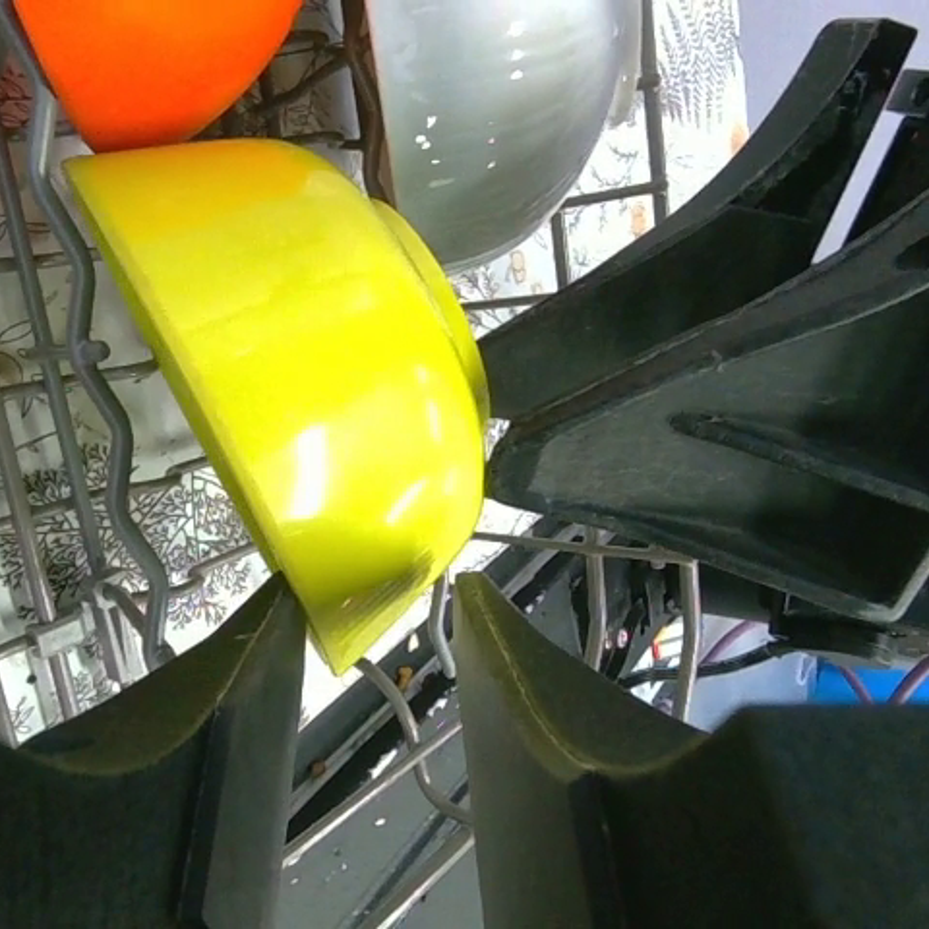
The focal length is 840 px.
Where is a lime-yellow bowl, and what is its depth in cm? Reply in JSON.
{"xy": [297, 310], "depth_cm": 12.6}
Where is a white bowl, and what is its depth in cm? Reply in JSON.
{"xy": [502, 72], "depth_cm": 17.3}
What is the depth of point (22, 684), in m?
0.20
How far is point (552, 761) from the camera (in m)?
0.06
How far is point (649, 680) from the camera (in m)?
0.46
